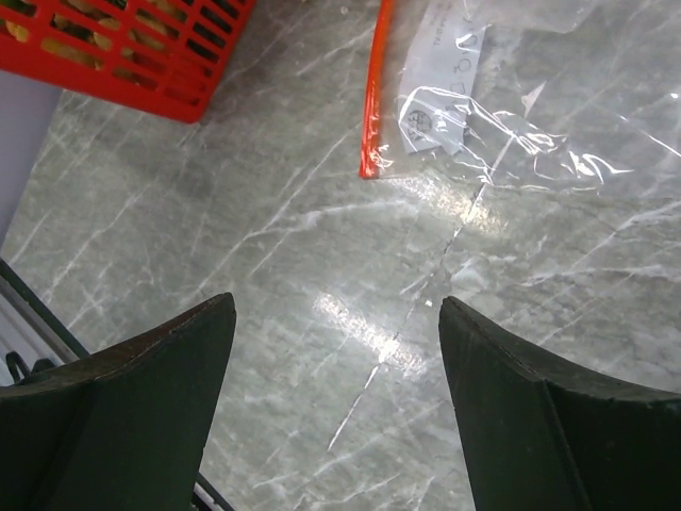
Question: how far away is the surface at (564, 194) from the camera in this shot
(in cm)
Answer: The range from the camera to the surface at (564, 194) is 28.1 cm.

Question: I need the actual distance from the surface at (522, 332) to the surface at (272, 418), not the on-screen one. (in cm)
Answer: The actual distance between the surface at (522, 332) and the surface at (272, 418) is close to 22.0 cm.

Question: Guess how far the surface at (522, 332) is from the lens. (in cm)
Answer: From the lens, the surface at (522, 332) is about 28.6 cm away.

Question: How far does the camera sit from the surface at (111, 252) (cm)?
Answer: From where the picture was taken, the surface at (111, 252) is about 45.8 cm away.

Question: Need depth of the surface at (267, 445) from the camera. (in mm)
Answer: The camera sees the surface at (267, 445) at a depth of 364 mm.

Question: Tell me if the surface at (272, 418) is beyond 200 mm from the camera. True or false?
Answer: true

